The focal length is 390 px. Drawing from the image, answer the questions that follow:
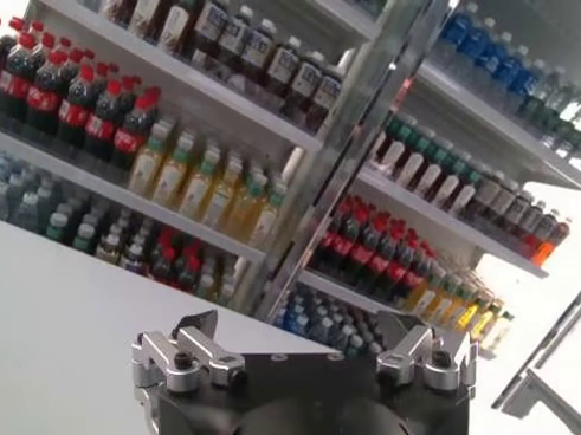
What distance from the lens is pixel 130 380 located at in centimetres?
37.5

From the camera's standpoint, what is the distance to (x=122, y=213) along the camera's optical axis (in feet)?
3.95

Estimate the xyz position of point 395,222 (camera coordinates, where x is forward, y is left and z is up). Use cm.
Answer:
(139.5, -37.0, -1.9)

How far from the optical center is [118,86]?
988 mm

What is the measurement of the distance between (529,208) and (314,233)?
79.5 centimetres

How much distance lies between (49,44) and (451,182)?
3.983 feet

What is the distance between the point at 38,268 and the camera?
445 mm

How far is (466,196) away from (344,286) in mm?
482

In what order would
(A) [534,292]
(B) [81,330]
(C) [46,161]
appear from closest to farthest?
(B) [81,330], (C) [46,161], (A) [534,292]

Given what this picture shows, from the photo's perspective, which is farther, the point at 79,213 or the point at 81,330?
the point at 79,213

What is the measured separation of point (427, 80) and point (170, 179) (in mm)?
793

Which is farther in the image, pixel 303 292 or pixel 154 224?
pixel 303 292

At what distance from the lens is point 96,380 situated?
355mm

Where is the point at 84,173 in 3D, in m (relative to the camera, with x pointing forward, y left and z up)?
(0.960, 0.518, 0.111)

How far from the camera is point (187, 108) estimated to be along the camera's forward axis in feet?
4.21

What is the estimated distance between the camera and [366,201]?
152.7 cm

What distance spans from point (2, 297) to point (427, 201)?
1.14 meters

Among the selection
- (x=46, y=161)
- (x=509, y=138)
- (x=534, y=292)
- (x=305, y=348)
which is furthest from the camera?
(x=534, y=292)

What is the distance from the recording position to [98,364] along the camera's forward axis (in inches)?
14.67

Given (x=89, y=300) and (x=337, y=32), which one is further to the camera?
(x=337, y=32)

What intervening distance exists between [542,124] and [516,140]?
0.465 ft

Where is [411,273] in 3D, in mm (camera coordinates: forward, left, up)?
(1276, -389, -182)

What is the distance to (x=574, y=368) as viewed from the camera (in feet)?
7.36
